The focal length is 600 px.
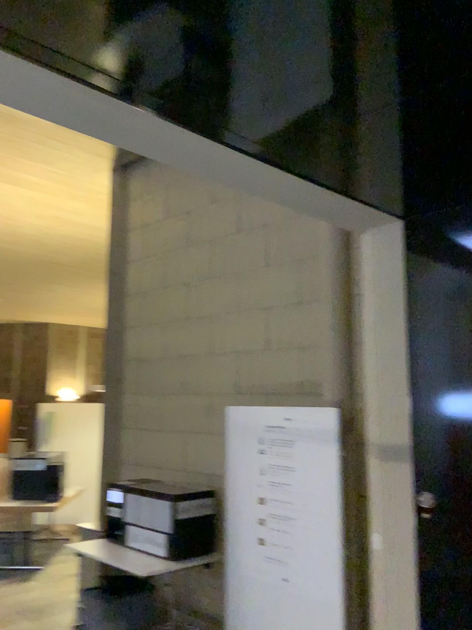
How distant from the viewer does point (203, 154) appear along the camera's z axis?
2501 millimetres

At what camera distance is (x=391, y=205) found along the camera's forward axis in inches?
138

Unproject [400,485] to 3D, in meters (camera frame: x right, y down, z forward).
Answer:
(0.90, 0.94, 3.28)

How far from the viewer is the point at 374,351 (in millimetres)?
3529

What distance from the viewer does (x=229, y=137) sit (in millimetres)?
2389

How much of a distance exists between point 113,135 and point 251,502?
331 cm

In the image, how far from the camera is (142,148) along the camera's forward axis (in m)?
2.43

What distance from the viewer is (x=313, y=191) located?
2.86 metres

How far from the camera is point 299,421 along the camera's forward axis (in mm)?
4299

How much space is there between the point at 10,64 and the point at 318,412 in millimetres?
2991

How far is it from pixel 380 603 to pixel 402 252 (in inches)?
79.8

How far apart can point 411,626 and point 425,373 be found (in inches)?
52.7

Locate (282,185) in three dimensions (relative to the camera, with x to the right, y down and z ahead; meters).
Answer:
(0.22, -0.60, 2.78)

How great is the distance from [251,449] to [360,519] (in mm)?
1111

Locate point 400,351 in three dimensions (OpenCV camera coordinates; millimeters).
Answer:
(925, 203, 3370)

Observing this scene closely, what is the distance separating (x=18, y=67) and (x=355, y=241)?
2.80 metres

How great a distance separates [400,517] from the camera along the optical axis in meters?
3.27

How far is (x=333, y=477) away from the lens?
3.97 metres
